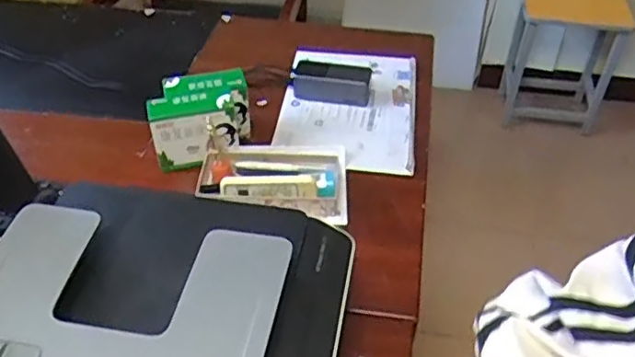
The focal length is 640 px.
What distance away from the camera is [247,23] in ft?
4.399

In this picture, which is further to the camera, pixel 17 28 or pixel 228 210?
pixel 17 28

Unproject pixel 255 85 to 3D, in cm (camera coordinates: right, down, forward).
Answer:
(-11.5, -17.2, 118.6)

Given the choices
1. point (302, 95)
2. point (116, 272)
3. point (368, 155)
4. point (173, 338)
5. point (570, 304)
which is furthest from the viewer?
point (302, 95)

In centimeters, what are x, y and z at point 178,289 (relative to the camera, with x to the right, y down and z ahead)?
(-13.1, 10.4, 60.2)

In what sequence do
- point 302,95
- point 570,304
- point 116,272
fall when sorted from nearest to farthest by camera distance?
point 570,304
point 116,272
point 302,95

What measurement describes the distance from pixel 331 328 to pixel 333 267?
73 millimetres

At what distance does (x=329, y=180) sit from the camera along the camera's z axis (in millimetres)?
957

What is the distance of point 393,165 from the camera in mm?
1019

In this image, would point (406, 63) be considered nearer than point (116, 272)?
No

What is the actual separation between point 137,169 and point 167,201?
308mm

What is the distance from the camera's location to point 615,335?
362 millimetres

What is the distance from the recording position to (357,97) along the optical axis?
112.5 centimetres

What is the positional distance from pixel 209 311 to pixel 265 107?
0.626m

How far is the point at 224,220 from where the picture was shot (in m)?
0.674

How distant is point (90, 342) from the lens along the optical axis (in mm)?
559

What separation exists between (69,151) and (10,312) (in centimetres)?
52.4

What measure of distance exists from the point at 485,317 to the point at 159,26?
109.5 cm

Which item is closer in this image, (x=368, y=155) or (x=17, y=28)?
(x=368, y=155)

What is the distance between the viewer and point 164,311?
1.920 feet

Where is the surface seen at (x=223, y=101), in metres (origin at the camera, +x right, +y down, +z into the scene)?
(-0.141, -0.115, 0.958)

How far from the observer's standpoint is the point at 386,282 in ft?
2.779

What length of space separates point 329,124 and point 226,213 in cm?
45.7
